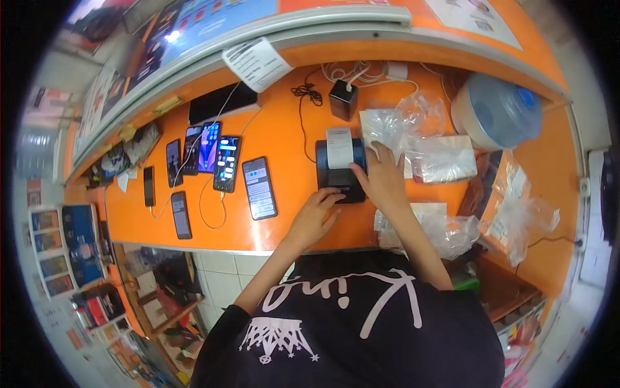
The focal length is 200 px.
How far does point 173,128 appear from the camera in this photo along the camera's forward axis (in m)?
0.586

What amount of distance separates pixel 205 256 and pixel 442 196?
67.75 inches

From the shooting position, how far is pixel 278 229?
1.838 ft

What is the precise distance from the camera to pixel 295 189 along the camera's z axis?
543 mm

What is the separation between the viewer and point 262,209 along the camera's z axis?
55.0 cm

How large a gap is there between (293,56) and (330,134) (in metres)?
0.262

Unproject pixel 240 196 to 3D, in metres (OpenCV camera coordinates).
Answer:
(-0.220, 0.002, 0.566)

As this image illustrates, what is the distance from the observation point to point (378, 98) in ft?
1.590

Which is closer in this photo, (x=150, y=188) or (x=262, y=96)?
(x=262, y=96)

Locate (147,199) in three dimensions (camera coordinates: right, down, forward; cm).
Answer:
(-72.5, 1.8, 63.5)

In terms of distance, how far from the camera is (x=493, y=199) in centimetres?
33.8

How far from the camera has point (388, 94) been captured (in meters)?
0.489

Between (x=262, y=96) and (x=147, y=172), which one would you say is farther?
(x=147, y=172)

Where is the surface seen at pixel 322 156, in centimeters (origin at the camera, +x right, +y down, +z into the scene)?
(2.0, -8.8, 44.0)

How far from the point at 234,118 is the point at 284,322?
0.855 meters

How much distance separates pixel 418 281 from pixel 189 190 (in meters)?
0.715

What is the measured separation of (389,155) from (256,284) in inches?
14.08

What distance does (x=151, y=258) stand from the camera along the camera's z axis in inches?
42.37

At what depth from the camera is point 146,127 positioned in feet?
1.874

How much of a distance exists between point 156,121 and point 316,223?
803mm
